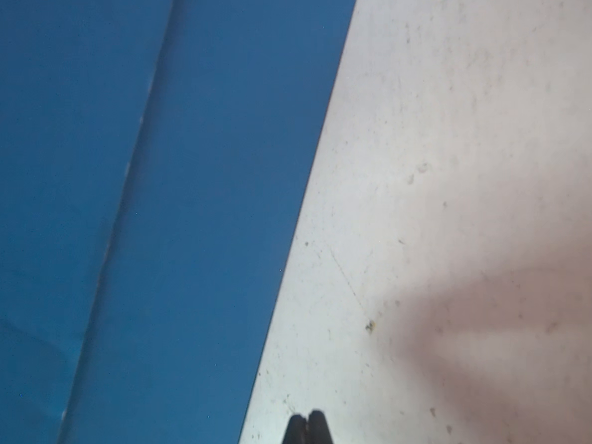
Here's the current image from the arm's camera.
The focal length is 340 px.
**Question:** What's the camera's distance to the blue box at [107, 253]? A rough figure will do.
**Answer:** approx. 4 inches

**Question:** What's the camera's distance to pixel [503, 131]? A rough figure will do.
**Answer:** approx. 4 inches

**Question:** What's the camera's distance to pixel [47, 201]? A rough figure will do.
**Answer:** approx. 4 inches

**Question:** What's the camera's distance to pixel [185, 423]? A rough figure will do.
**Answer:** approx. 5 inches

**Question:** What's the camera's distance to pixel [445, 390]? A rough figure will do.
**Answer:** approx. 4 inches

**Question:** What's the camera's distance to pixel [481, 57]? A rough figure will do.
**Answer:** approx. 5 inches

